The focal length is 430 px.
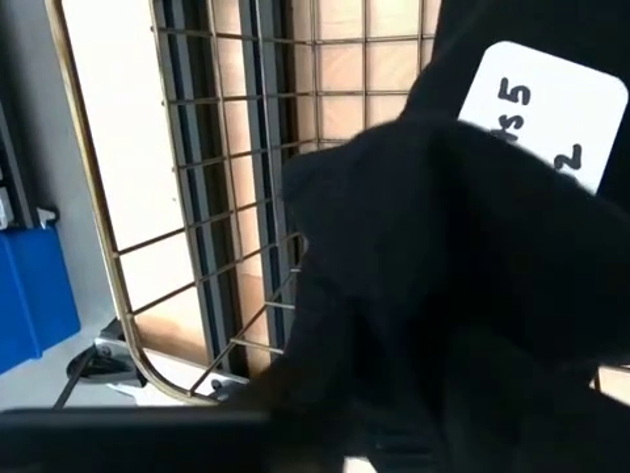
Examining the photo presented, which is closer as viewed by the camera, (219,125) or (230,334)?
(219,125)

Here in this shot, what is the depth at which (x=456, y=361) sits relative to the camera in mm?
79

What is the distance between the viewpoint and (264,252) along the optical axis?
0.28 metres

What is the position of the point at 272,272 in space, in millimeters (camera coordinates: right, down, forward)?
(-27, 24, 282)

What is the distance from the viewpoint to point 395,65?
21.0 cm

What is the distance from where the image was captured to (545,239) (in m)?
0.10

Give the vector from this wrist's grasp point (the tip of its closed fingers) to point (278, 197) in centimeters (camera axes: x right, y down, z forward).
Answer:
(-3.9, -4.3, 14.7)

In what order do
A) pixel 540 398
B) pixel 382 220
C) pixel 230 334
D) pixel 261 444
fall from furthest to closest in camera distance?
pixel 230 334
pixel 382 220
pixel 540 398
pixel 261 444

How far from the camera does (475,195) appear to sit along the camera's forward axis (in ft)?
0.34

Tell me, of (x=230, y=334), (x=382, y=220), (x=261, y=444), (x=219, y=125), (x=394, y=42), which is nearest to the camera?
(x=261, y=444)

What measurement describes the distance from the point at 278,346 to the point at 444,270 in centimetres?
21.7

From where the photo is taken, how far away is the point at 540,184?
0.332ft

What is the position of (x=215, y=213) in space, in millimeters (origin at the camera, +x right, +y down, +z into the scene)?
(-63, -15, 280)

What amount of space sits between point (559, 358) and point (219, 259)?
233mm

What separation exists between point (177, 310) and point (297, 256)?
12.6cm

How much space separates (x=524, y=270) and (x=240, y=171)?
195 mm

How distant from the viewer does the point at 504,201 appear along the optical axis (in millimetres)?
102

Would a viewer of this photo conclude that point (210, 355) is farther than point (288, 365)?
Yes

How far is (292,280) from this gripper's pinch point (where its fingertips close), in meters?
0.17

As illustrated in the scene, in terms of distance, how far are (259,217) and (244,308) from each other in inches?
2.97

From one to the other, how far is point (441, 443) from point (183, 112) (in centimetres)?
22.5

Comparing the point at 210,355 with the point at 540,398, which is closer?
the point at 540,398

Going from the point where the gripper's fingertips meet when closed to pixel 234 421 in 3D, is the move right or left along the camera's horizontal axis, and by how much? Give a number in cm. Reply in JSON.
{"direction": "left", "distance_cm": 2.5}

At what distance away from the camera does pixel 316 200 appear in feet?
0.36

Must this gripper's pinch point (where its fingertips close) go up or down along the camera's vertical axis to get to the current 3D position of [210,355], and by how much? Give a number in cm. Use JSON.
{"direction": "down", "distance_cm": 6.9}

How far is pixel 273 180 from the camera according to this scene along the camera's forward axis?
0.25 m

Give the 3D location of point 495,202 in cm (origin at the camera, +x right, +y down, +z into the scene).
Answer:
(4.5, -0.8, 10.2)
